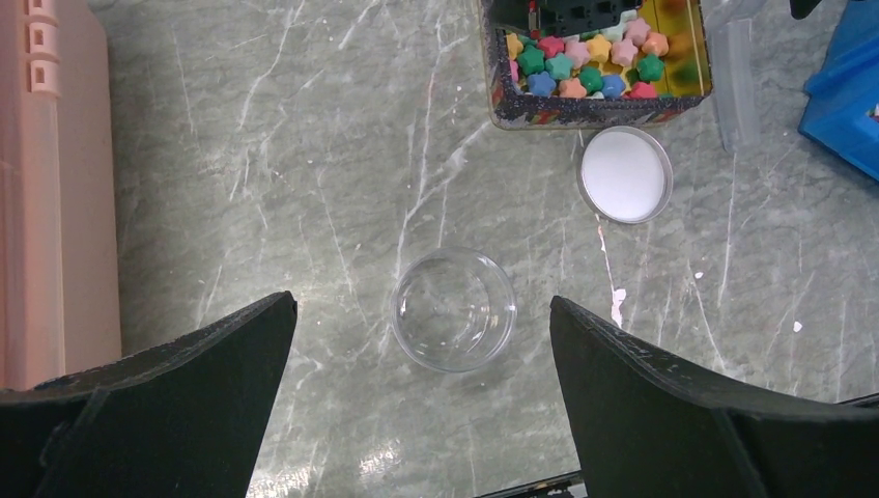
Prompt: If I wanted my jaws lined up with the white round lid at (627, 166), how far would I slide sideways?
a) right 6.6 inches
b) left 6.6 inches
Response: a) right 6.6 inches

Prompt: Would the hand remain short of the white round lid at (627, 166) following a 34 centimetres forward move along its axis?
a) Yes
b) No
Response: b) No

